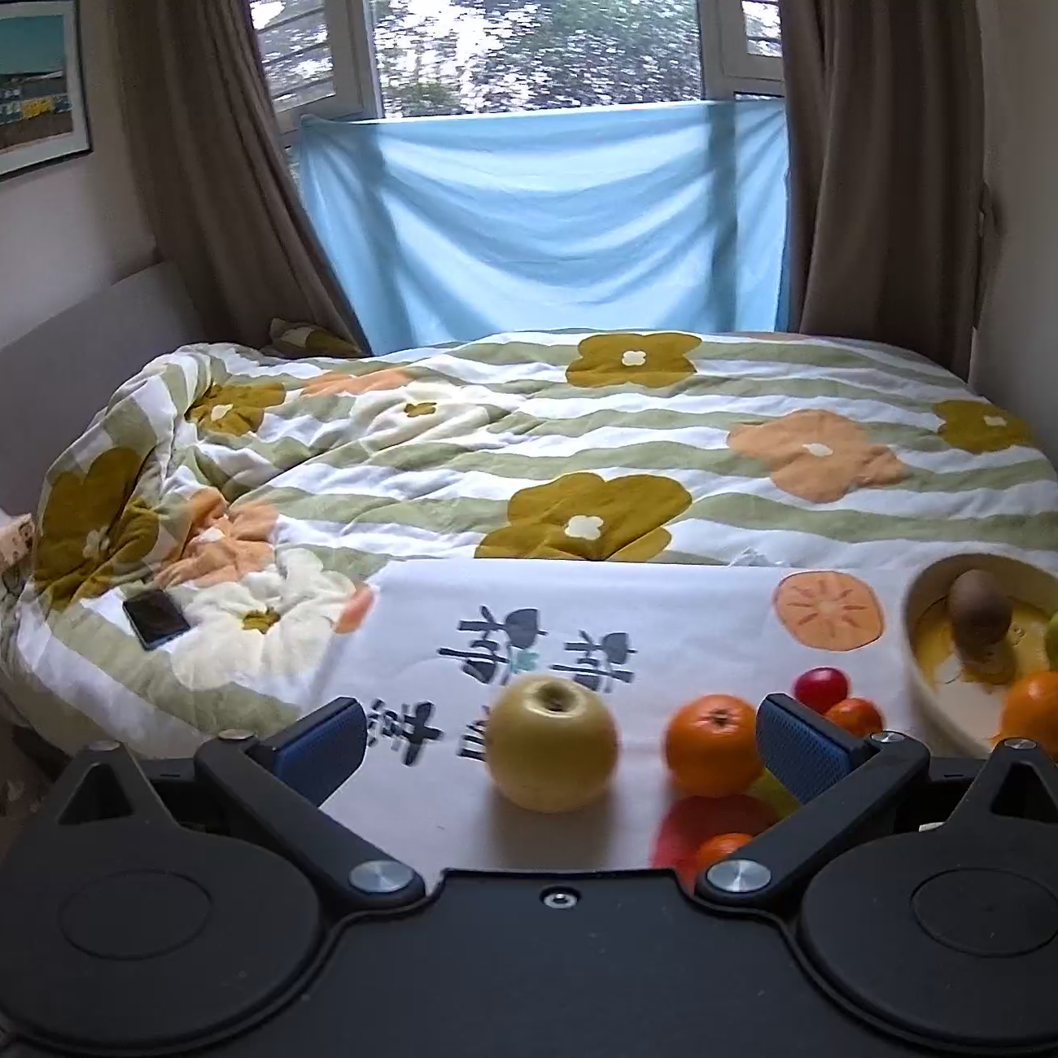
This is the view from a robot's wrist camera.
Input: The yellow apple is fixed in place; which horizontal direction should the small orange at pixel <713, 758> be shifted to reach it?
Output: Left.
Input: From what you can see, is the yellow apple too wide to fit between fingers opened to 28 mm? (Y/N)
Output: Y.
